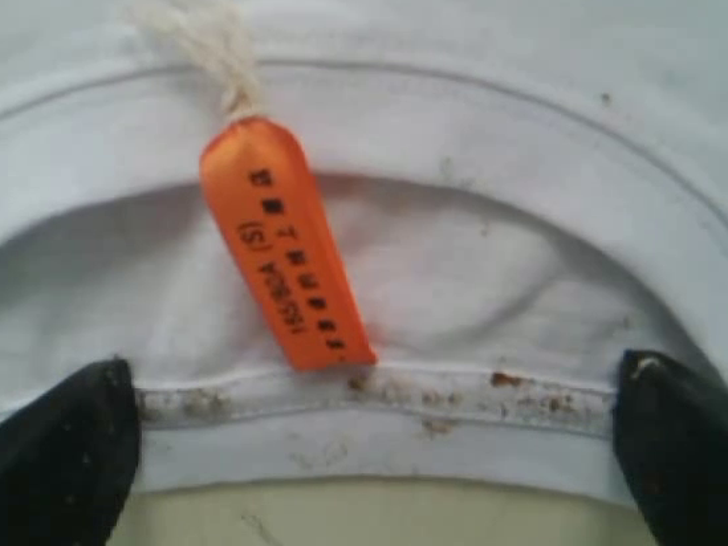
quick q: the orange neck tag near (x=283, y=248) farther from cam than the ribbed collar near (x=382, y=423)? Reply YES or NO.
Answer:
NO.
What's the distance to the surface at (x=45, y=435) from the camera position?
Answer:
Roughly 0.092 meters.
From where the camera stands, is the surface at (x=336, y=316) or the surface at (x=379, y=512) closer?
Answer:
The surface at (x=336, y=316).
From this vantage point, how far off is the surface at (x=227, y=122)?
Answer:
Roughly 0.105 meters.
what's the real distance the ribbed collar near (x=382, y=423) to the surface at (x=336, y=316)
Answer:
Roughly 0.033 meters.
For this image, is the camera closer to the surface at (x=41, y=526) or not, when compared with the surface at (x=159, y=536)? Reply YES or NO.
Answer:
YES.
In this picture, how far from the camera is the surface at (x=422, y=233)?
Answer:
Roughly 0.112 meters.
